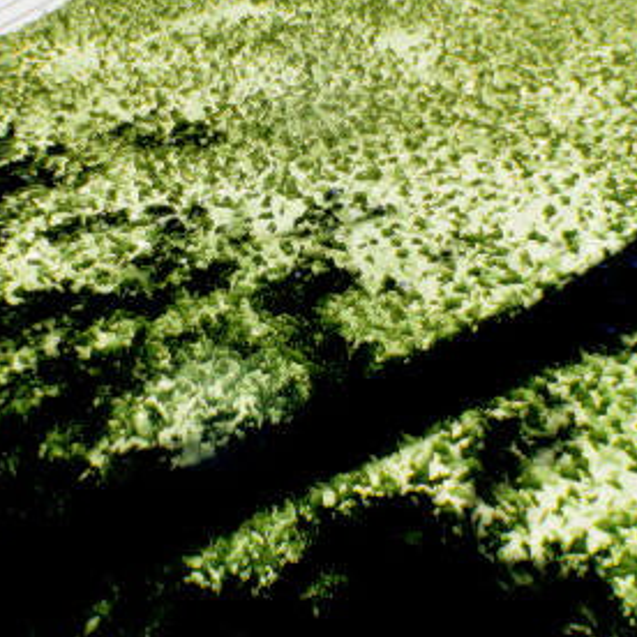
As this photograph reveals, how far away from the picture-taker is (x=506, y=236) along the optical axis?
6581 millimetres

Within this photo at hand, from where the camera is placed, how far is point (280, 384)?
5.01 meters

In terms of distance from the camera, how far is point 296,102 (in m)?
8.89

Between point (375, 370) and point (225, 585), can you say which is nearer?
point (225, 585)

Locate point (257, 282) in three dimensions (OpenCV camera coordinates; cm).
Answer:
(-50, -31, 594)

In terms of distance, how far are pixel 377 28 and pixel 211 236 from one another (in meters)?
6.46

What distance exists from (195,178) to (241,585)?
4.53 m

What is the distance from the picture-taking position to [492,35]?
1094 cm

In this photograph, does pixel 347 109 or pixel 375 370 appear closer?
pixel 375 370

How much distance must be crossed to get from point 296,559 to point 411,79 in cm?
732

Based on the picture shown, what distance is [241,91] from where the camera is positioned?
9342 millimetres

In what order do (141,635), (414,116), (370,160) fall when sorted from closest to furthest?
(141,635) < (370,160) < (414,116)

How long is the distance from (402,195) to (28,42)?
7551 mm

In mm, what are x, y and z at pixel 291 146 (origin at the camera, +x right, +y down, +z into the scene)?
(-292, -1871, 7804)

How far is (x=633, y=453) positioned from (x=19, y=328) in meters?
4.24

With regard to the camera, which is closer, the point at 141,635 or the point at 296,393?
the point at 141,635

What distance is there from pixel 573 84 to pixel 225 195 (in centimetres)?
513

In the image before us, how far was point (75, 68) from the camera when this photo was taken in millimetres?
10469

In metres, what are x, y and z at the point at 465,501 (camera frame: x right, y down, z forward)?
(0.80, 1.00, 4.32)

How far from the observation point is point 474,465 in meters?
4.47

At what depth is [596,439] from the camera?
15.4ft

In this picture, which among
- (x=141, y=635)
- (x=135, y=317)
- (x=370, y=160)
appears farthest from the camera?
(x=370, y=160)

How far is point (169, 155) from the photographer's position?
7.91 meters
